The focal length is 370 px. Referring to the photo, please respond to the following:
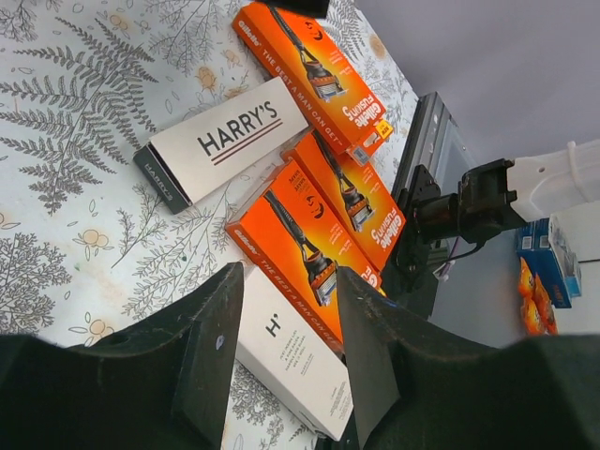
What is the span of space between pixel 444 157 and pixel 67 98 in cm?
60.5

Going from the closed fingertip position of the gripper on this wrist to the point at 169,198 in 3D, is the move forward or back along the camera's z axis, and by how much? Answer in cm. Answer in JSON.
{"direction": "forward", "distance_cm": 12.8}

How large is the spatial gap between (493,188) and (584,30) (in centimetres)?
32.4

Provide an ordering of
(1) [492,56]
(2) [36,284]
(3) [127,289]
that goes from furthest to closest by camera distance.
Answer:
(1) [492,56]
(3) [127,289]
(2) [36,284]

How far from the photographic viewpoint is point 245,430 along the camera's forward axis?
300 millimetres

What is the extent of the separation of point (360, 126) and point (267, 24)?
0.466ft

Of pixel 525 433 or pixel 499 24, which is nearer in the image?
pixel 525 433

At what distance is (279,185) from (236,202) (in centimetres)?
4.4

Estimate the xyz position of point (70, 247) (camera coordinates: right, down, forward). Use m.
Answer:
(-0.147, 0.012, 0.241)

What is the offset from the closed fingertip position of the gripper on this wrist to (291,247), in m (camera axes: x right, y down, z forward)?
(0.000, 0.000, 0.192)

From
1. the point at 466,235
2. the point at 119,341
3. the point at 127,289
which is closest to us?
the point at 119,341

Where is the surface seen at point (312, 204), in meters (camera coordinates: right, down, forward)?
(0.020, -0.024, 0.371)

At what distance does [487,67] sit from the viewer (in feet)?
2.051

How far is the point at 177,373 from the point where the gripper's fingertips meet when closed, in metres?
0.085

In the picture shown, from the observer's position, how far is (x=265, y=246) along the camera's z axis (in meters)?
0.321

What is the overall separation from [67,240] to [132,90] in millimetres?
130

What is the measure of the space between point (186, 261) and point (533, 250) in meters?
0.797

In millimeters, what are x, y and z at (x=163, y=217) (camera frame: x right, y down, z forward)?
(-101, -9, 288)

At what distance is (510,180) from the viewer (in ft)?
1.413

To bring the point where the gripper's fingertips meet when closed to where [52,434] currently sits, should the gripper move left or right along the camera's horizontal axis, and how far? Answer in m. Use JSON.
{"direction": "left", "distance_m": 0.024}

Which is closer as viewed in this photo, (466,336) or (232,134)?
(232,134)

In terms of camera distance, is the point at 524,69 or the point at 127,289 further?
the point at 524,69

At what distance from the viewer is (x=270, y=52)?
1.216ft

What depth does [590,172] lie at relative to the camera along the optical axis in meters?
0.371

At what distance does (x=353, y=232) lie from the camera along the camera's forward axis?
40.9cm

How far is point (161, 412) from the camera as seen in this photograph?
0.198ft

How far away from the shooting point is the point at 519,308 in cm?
78.6
